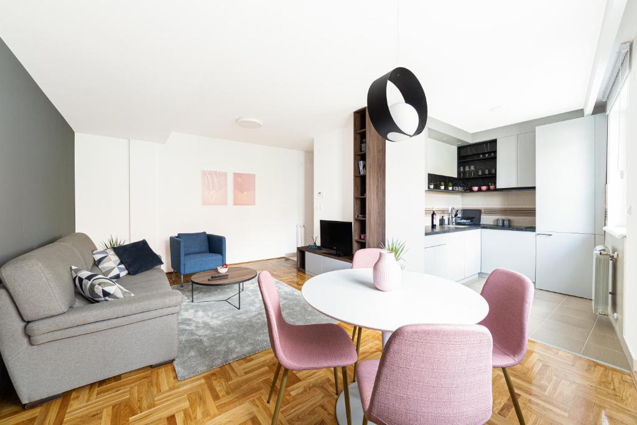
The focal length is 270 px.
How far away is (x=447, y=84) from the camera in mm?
2955

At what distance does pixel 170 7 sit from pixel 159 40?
441 millimetres

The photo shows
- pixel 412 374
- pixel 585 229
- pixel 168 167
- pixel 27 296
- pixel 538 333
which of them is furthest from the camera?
pixel 168 167

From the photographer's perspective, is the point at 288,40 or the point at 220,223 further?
the point at 220,223

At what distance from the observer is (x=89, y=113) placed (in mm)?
3465

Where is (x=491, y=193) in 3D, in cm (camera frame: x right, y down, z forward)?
(312, -35, 488)

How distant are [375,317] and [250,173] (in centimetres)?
503

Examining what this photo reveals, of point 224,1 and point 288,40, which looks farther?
point 288,40

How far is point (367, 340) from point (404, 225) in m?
1.61

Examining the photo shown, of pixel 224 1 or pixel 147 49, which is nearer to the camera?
pixel 224 1

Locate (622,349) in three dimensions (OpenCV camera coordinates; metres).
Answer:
(2.52, 1.14, 2.24)

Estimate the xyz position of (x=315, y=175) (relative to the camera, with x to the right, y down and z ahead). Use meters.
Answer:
(-0.06, -0.71, 5.12)

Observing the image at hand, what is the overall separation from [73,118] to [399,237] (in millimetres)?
4662

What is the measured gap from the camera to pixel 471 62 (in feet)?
8.21

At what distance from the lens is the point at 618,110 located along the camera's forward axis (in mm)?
2918

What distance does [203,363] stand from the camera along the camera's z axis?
2.10 m

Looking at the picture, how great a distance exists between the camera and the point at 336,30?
2029mm

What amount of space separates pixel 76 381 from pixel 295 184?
16.7ft

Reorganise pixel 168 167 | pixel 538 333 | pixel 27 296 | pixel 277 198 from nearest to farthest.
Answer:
1. pixel 27 296
2. pixel 538 333
3. pixel 168 167
4. pixel 277 198

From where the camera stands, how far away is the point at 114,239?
180 inches

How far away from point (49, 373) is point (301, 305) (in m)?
2.15

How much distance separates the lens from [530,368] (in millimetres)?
2021

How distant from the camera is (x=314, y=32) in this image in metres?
2.05
